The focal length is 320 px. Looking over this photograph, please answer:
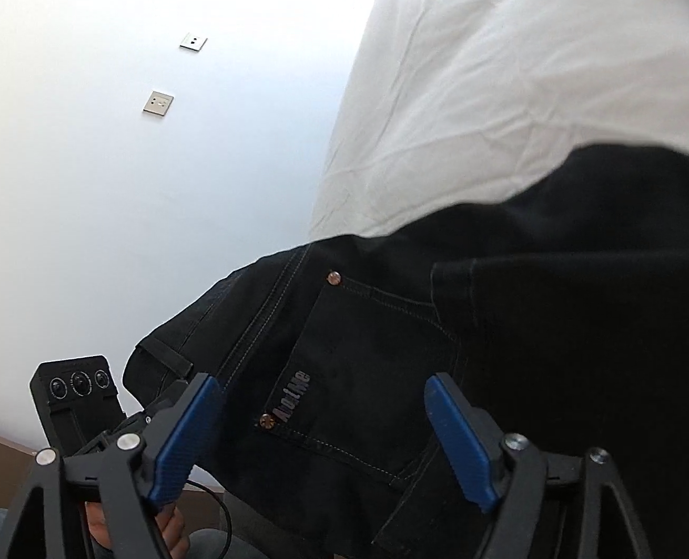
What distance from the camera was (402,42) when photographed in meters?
0.317

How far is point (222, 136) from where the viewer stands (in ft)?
3.455

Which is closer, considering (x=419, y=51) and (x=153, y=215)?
(x=419, y=51)

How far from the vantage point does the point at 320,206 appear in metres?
0.371

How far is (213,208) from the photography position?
105.6 cm

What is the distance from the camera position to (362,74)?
0.383 m

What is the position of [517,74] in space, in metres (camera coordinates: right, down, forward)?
(0.130, -0.149, 0.175)

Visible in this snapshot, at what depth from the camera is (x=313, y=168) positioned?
1.221 metres

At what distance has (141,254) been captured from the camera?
950 millimetres

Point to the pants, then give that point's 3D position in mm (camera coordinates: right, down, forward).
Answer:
(373, 377), at (18, 59, 187)

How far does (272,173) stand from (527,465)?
3.988 ft

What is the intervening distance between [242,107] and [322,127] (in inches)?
13.49

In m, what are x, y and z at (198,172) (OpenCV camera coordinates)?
(-0.515, -0.388, 1.023)

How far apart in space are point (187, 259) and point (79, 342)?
0.526 meters

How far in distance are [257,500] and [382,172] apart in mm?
283

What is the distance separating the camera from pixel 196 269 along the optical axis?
1.042m

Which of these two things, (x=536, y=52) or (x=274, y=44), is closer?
(x=536, y=52)

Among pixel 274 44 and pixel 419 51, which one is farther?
pixel 274 44
